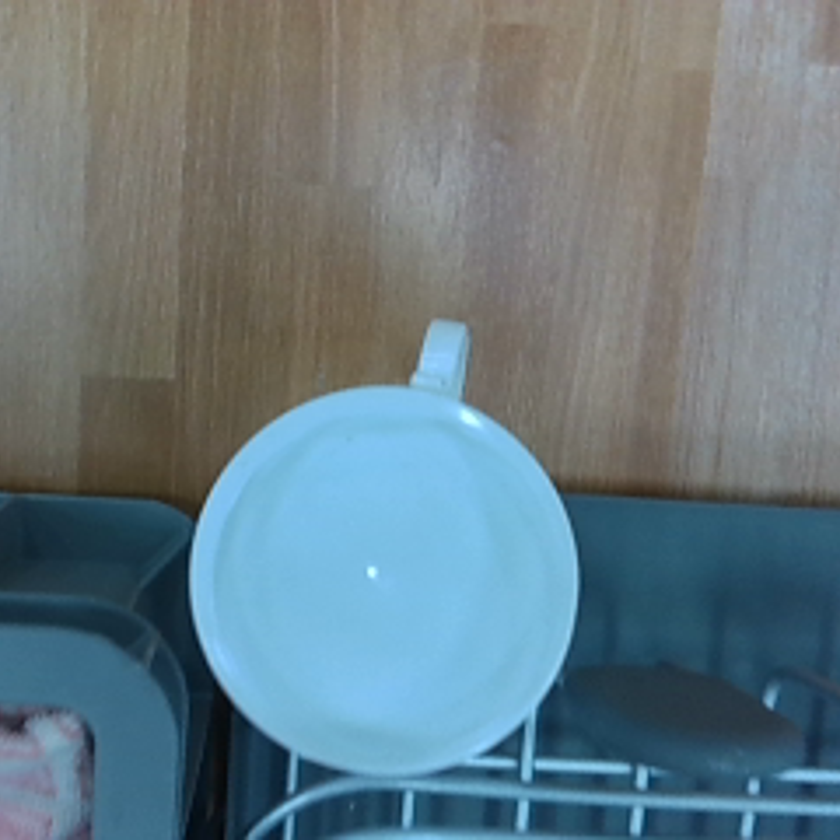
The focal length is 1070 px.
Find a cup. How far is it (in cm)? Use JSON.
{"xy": [390, 579], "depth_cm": 19.1}
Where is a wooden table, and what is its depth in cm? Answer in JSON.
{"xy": [117, 211], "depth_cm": 30.3}
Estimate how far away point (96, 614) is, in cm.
21.7
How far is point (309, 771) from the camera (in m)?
0.303
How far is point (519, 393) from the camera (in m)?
0.316
